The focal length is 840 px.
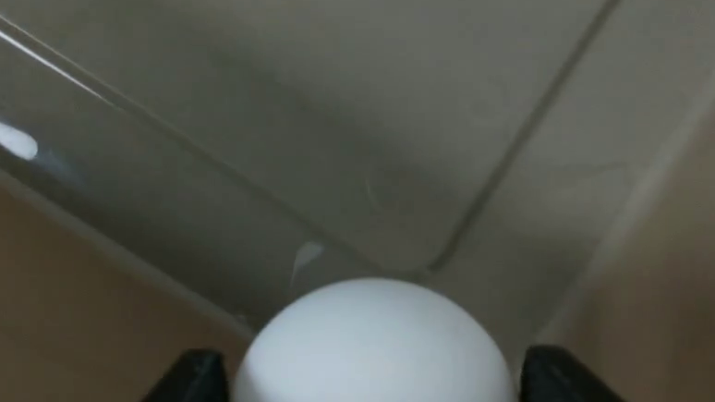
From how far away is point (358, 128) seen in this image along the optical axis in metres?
0.206

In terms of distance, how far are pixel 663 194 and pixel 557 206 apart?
24mm

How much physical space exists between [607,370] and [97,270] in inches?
4.61

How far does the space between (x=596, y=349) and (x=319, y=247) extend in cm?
6.9

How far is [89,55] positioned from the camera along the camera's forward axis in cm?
20.7

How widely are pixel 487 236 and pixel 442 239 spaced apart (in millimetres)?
11

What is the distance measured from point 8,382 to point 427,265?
0.100 m

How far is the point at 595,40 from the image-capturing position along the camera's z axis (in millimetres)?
204

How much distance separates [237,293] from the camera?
207mm

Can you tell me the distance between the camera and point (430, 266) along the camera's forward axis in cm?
20.7

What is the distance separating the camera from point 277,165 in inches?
8.12

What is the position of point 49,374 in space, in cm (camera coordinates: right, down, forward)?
(-5.7, 3.2, 15.6)

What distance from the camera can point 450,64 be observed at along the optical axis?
20.5 cm

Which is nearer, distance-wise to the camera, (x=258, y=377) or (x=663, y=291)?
(x=258, y=377)

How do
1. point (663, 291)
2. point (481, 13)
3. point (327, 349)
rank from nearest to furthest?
point (327, 349), point (663, 291), point (481, 13)

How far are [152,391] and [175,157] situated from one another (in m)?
0.112

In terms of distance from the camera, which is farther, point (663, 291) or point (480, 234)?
point (480, 234)

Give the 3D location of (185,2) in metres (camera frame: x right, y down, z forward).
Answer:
(-0.043, -0.049, 0.206)

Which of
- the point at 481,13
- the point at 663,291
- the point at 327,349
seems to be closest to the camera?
the point at 327,349

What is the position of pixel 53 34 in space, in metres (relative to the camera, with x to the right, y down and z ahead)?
(-0.076, -0.041, 0.207)

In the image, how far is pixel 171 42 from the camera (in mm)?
207

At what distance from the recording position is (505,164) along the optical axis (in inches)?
8.09
